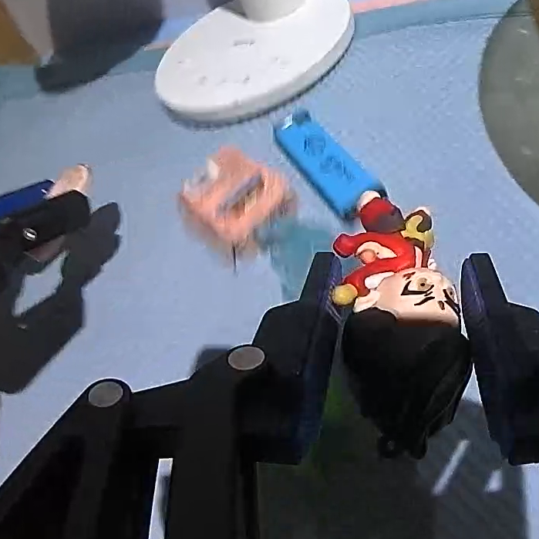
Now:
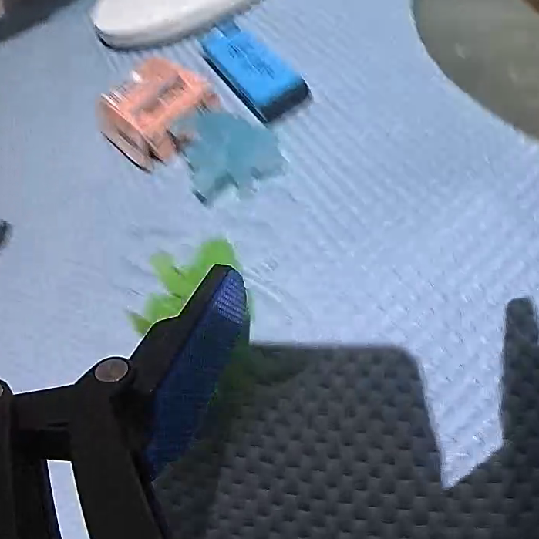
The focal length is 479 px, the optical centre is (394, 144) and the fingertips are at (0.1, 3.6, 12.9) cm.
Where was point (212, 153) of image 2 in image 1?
[298, 259]
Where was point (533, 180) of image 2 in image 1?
out of view
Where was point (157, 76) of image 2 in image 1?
[236, 172]
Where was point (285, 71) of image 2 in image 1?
[363, 174]
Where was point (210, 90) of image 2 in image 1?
[291, 190]
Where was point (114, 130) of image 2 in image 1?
[195, 222]
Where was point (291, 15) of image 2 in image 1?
[357, 97]
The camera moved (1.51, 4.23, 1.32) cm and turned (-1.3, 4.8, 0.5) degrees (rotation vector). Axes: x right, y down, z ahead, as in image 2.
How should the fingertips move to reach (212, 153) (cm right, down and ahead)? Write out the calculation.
Same point in image 1: (298, 259)
Lens distortion: small
Without the rotation = (298, 259) rotated by (1.3, -4.8, -0.5) degrees = (257, 251)
Disparity in y = 251 - 153 = 98 px
Pixels from centre = 251 - 144 = 107 px
Depth = (focal length * move down - pixels from centre * move ahead) / disparity = (479 * 4.23 - 107 * 1.32) / 98 = (2026.17 - 141.24) / 98 = 1884.93 / 98 = 19.2 cm
Right of the camera ≈ -7.7 cm
Down from the camera ≈ 0.4 cm
From the fingertips = (right, down, depth) - fingertips = (-7.7, 0.4, 19.2) - (0.1, 3.6, 12.9) = (-7.8, -3.2, 6.3) cm
Between the fingers? no
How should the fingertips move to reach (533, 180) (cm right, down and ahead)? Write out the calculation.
Same point in image 1: out of view, so can't triangulate
Depth by eye ≈ 17.0 cm
Right of the camera ≈ 5.1 cm
Down from the camera ≈ 1.3 cm
From the fingertips = (right, down, depth) - fingertips = (5.1, 1.3, 17.0) - (0.1, 3.6, 12.9) = (5.0, -2.3, 4.1) cm
Between the fingers? no
